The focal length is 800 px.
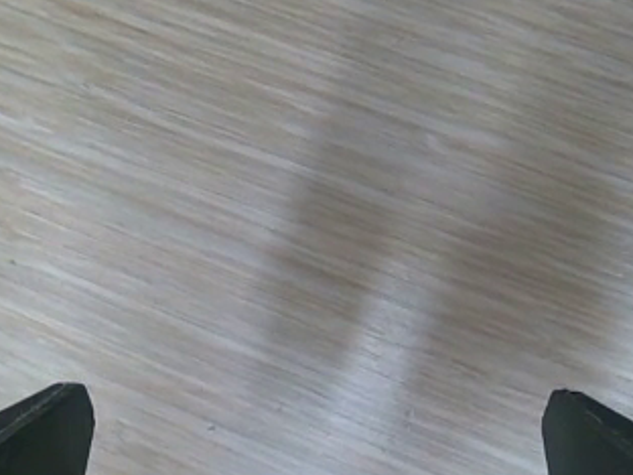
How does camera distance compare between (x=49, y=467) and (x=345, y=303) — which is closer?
(x=49, y=467)

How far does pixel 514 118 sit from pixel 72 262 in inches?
5.26

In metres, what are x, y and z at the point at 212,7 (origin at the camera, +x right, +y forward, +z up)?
(-0.028, 0.222, 0.062)

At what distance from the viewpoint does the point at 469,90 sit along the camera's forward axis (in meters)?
0.209

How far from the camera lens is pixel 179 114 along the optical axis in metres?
0.227

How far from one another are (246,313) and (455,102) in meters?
0.082

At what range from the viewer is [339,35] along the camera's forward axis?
0.707 feet

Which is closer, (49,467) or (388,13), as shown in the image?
(49,467)

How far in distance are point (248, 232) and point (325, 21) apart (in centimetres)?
6.0

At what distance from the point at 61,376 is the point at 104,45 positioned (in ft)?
0.326

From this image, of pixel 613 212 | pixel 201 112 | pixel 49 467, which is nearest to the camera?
pixel 49 467

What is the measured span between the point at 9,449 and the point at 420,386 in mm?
130

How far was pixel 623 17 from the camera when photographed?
200 mm

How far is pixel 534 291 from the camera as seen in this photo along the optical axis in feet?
0.688

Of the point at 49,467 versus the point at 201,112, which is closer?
the point at 49,467

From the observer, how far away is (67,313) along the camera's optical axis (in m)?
0.241

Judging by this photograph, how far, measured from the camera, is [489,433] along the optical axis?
0.215 m

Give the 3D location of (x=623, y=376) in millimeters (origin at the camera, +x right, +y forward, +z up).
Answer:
(81, 206, -37)

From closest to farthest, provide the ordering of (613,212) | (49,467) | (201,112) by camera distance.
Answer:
(49,467), (613,212), (201,112)

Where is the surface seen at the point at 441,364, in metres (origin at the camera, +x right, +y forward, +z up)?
(0.034, 0.217, -0.035)

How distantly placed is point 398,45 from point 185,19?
0.060 meters

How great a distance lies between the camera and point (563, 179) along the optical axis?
0.675 ft

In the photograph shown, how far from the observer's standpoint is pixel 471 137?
0.689 feet
